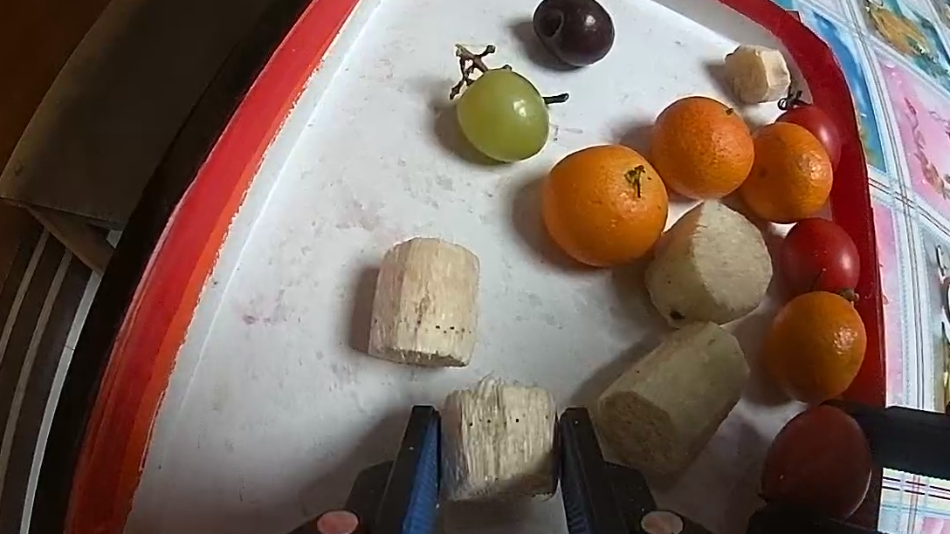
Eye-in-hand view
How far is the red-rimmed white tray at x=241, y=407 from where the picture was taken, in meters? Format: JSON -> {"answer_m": 0.119}
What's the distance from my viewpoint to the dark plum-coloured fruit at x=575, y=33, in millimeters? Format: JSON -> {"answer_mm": 164}
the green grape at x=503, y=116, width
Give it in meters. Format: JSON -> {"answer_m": 0.026}
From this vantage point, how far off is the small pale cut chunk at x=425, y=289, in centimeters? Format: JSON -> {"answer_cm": 11.6}
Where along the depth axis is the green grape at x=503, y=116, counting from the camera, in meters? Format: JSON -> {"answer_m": 0.143}
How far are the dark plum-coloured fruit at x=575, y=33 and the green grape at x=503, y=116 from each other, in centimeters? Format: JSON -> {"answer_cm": 4.9}
